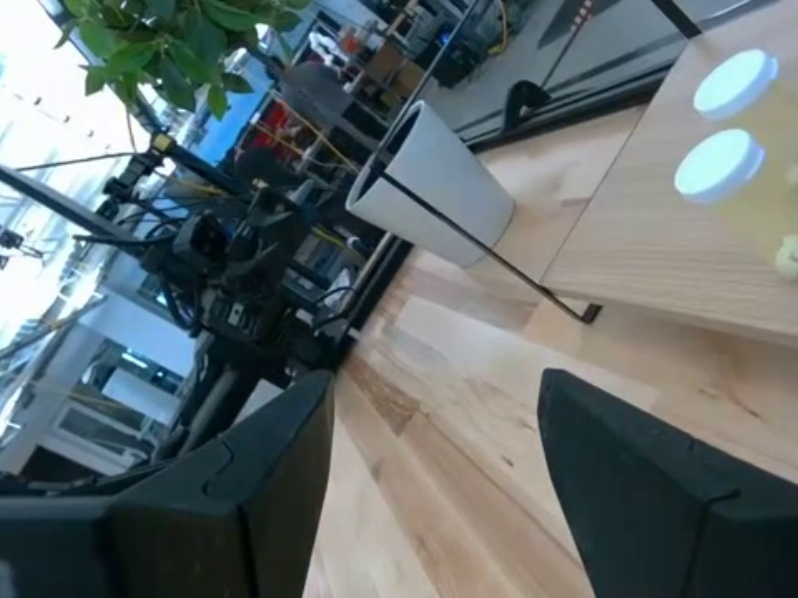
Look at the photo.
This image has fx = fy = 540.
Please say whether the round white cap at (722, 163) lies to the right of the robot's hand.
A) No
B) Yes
B
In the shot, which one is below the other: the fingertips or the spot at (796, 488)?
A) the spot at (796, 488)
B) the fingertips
A
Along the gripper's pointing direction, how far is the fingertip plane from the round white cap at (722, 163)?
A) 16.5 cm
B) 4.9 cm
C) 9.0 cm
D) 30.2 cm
C
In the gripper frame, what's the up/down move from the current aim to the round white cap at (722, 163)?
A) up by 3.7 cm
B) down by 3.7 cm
A
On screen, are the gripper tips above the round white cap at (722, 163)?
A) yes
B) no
B
